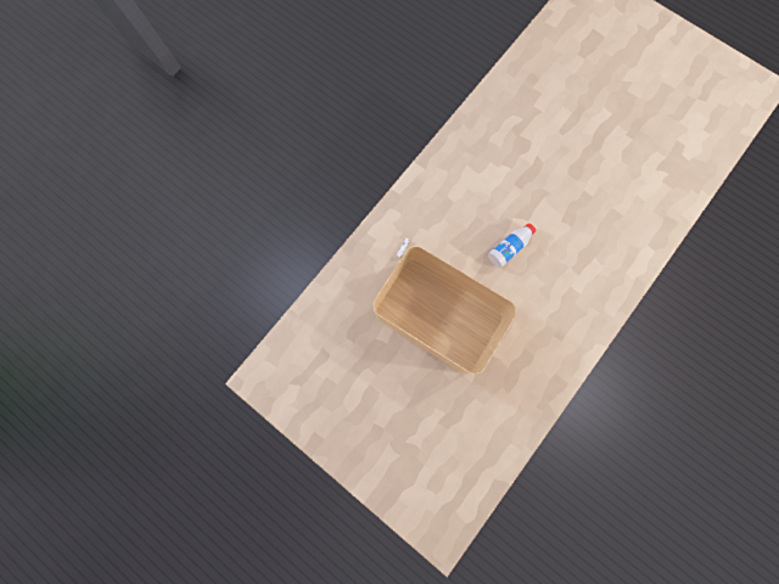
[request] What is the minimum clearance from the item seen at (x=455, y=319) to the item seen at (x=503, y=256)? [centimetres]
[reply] 9.1
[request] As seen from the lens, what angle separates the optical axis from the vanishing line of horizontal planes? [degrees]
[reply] 80
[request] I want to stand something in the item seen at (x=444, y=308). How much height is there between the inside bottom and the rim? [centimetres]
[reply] 12.1
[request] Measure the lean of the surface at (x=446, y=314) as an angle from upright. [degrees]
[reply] 90
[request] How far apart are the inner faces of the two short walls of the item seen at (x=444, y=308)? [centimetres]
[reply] 28.2
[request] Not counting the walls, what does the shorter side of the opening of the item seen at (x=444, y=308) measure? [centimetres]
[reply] 18.2
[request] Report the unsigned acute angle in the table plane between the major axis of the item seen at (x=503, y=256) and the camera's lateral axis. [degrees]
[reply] 41
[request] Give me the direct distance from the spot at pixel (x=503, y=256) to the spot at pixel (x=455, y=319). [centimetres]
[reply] 19.6
